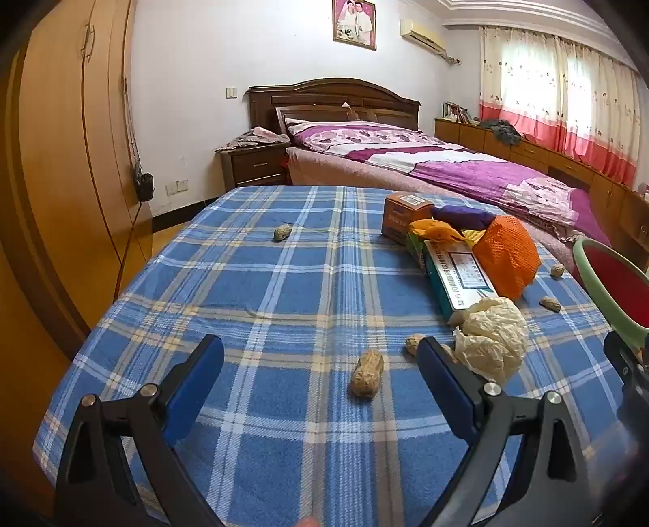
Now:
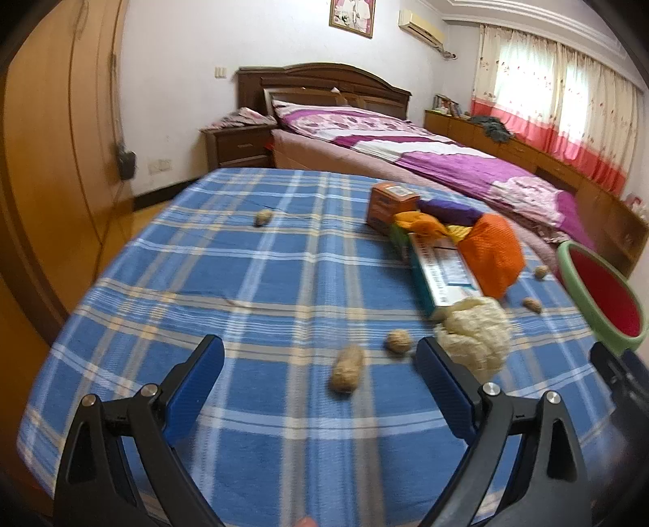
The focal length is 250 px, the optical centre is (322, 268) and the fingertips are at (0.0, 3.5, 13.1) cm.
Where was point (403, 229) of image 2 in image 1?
[418, 236]
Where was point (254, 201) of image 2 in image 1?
[272, 217]
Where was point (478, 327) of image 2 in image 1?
[494, 327]
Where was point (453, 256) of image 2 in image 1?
[468, 260]
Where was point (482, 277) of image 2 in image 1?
[498, 279]
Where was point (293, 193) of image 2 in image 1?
[310, 208]
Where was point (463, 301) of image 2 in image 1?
[479, 303]
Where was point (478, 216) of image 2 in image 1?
[491, 219]
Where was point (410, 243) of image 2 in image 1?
[426, 251]
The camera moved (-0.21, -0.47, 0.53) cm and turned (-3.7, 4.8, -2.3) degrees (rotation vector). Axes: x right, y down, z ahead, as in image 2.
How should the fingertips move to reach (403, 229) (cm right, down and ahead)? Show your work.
Same point in image 1: (418, 236)
Lens distortion: small
Without the rotation = (418, 236) rotated by (3.7, -4.8, 2.3) degrees = (397, 224)
Disparity in x = 397 - 403 = -6 px, too small to triangulate
Estimated depth ≈ 22.6 cm
Right of the camera ≈ 7.8 cm
Down from the camera ≈ -3.7 cm
Offset = (right, down, depth) - fingertips = (7.8, -3.7, 22.6) - (0.0, 3.5, 13.1) = (7.8, -7.2, 9.5) cm
Is that point where the fingertips would close? no
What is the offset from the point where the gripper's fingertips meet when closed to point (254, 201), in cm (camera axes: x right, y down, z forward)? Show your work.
Same point in image 1: (272, 217)
Lens distortion: small
Without the rotation = (272, 217) rotated by (3.7, -4.8, 2.3) degrees = (251, 196)
Disparity in y = 196 - 201 = -5 px, too small to triangulate
Estimated depth ≈ 32.5 cm
Right of the camera ≈ -9.2 cm
Down from the camera ≈ -9.2 cm
Offset = (right, down, depth) - fingertips = (-9.2, -9.2, 32.5) - (0.0, 3.5, 13.1) = (-9.2, -12.7, 19.4) cm
Is that point where the fingertips would close? no
